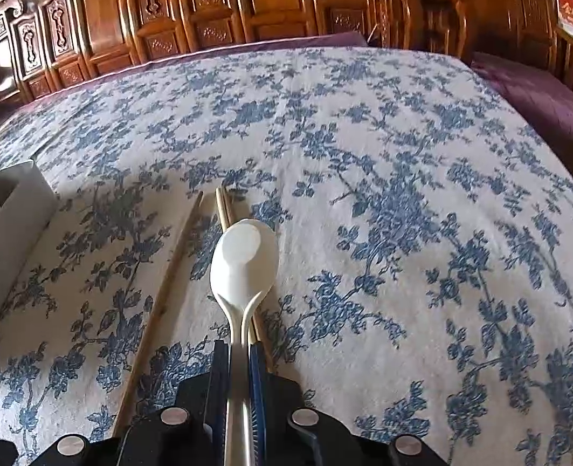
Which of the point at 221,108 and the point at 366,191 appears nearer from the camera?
the point at 366,191

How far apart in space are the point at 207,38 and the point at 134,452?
1.330 metres

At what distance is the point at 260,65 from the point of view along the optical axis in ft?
1.628

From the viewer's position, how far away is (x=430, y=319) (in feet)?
0.558

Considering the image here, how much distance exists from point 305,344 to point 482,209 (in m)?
0.176

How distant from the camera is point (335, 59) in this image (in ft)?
1.617

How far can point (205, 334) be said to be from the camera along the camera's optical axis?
6.85 inches

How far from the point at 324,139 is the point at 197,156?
0.402 ft

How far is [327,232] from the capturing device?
22.2 cm

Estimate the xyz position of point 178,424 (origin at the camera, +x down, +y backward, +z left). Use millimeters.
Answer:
(47, -69, 26)

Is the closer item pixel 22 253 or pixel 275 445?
pixel 275 445

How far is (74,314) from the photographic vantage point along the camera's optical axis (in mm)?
188

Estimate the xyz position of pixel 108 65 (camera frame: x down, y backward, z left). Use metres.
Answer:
(-0.750, -1.149, 0.726)

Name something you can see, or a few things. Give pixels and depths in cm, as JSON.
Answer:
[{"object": "counter", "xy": [429, 241], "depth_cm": 21.0}, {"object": "white spoon", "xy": [243, 257], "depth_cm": 14.1}]

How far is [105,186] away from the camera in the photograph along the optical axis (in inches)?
11.49

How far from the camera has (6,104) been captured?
4.024 ft

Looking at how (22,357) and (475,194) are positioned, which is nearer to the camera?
(22,357)

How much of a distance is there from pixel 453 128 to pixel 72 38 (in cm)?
154.0
